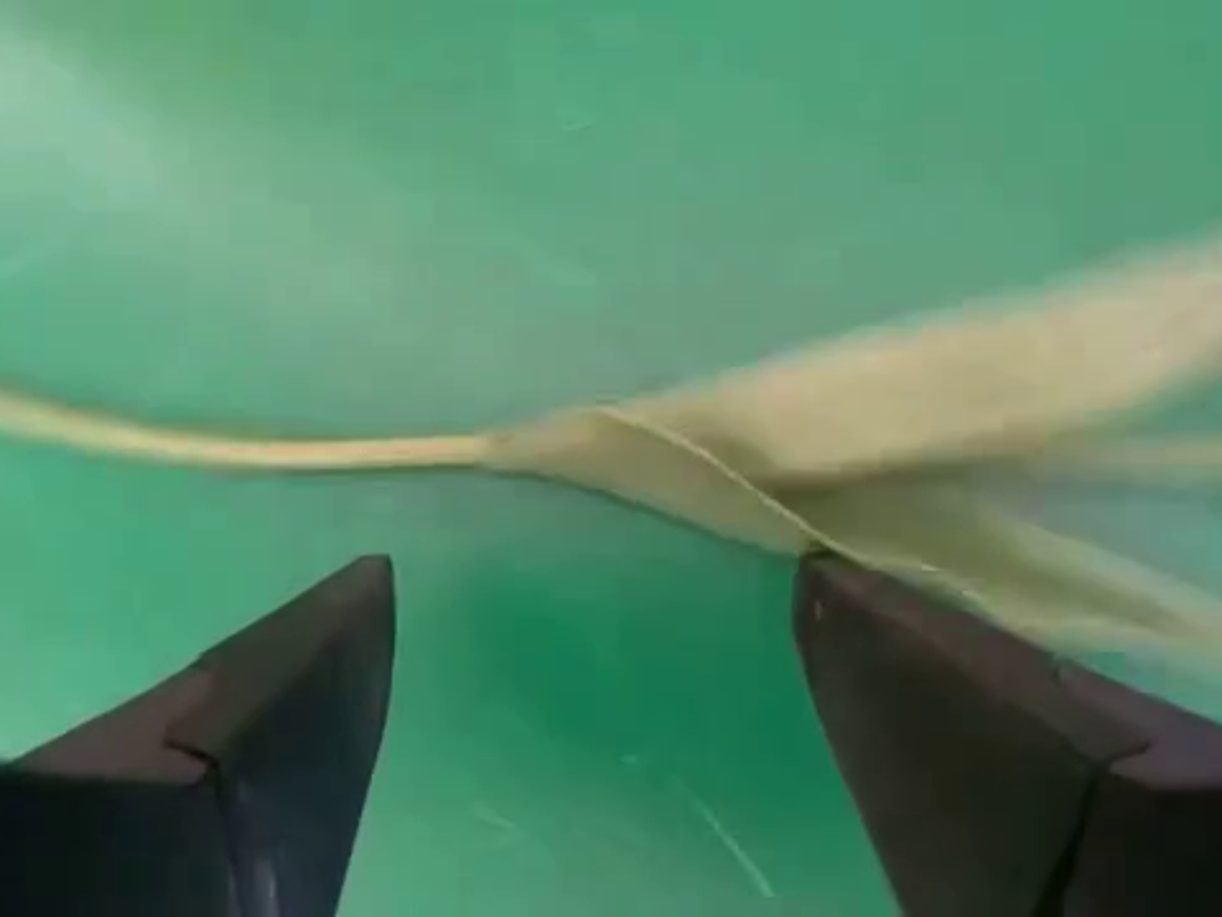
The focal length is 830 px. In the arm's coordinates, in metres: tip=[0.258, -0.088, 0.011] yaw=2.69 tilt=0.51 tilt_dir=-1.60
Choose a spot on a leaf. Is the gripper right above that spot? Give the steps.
Leaf: pixel (897, 497)
Going straight down, the gripper lands at: (602, 585)
Gap right in the image ~ 0.043 m
Gap up in the image ~ 0.013 m
Image right, in the arm's axes = (cos(yaw), sin(yaw)) = (cos(2.69), sin(2.69)) = (-0.900, 0.436)
Image up, in the arm's axes = (-sin(yaw), cos(yaw)) = (-0.436, -0.900)
Move = gap right * image right + gap up * image up = 0.043 * (-0.900, 0.436) + 0.013 * (-0.436, -0.900) = (-0.044, 0.007) m
New position = tip + move = (0.258, -0.088) + (-0.044, 0.007) = (0.214, -0.081) m
Length of the move = sqrt((-0.044)**2 + 0.007**2) = 0.045 m
Lined up (within 0.02 m)? 0.045 >= 0.02, so no
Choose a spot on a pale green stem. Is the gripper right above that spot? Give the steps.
Pale green stem: pixel (337, 449)
Going straight down, the gripper lands at: (602, 585)
Gap right in the image ~ -0.043 m
Gap up in the image ~ 0.022 m
Image right, in the arm's axes = (cos(yaw), sin(yaw)) = (cos(2.69), sin(2.69)) = (-0.900, 0.436)
Image up, in the arm's axes = (-sin(yaw), cos(yaw)) = (-0.436, -0.900)
Move = gap right * image right + gap up * image up = -0.043 * (-0.900, 0.436) + 0.022 * (-0.436, -0.900) = (0.029, -0.039) m
New position = tip + move = (0.258, -0.088) + (0.029, -0.039) = (0.287, -0.127) m
Length of the move = sqrt(0.029**2 + (-0.039)**2) = 0.049 m
Lined up (within 0.02 m)? 0.049 >= 0.02, so no
